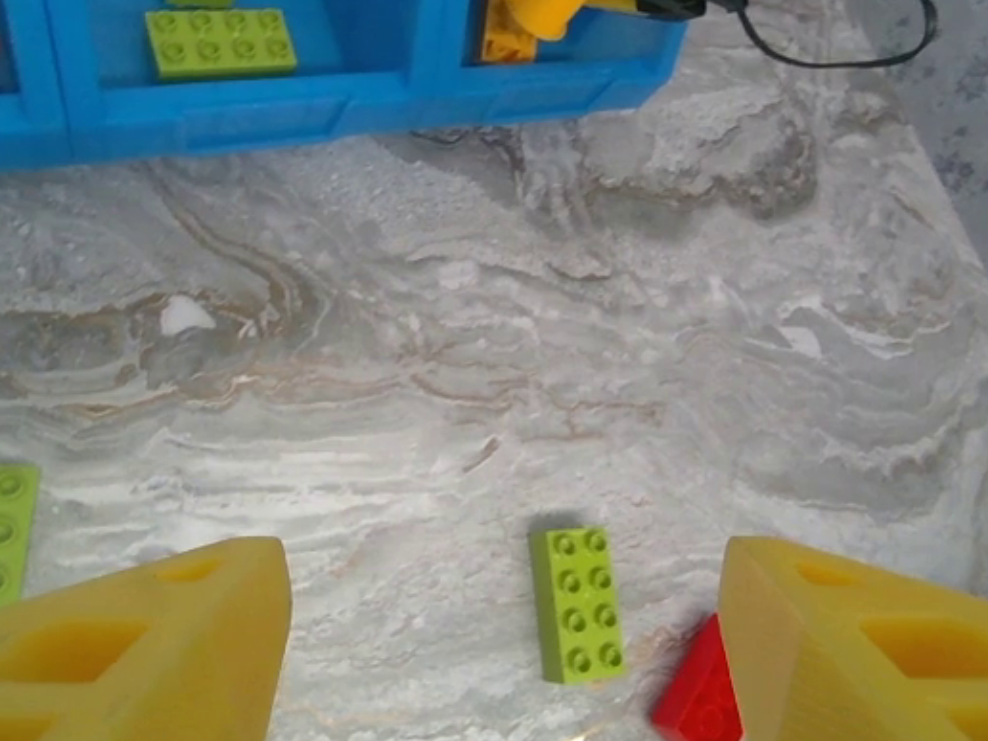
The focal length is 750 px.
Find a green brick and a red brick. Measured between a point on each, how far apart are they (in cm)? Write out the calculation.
Green brick: pixel (579, 604), depth ≈ 33.2 cm
Red brick: pixel (705, 707), depth ≈ 33.6 cm
Difference across the image ≈ 7.6 cm
Depth difference = 33.6 − 33.2 = 0.4 cm
Straight-line distance = √(difference across the image² + depth difference²) = √(7.6² + 0.4²) = 7.6 cm
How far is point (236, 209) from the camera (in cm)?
34.9
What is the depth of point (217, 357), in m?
0.322
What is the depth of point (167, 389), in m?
0.310
